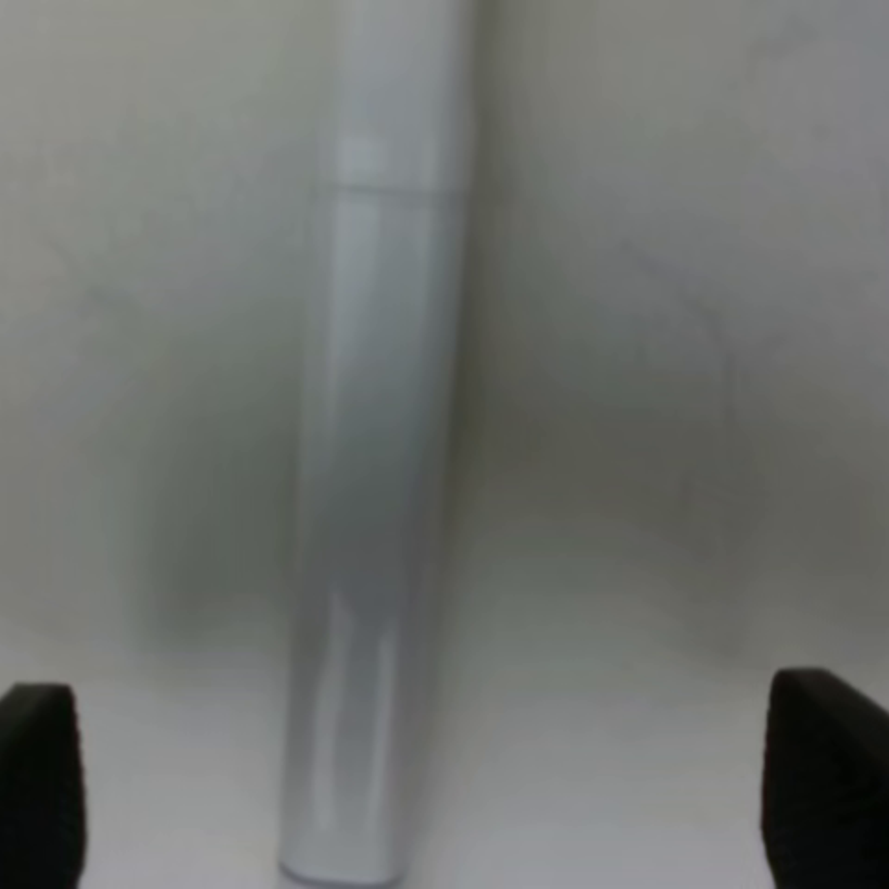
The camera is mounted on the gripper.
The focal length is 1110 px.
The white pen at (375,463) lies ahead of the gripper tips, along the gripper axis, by 1 inch.
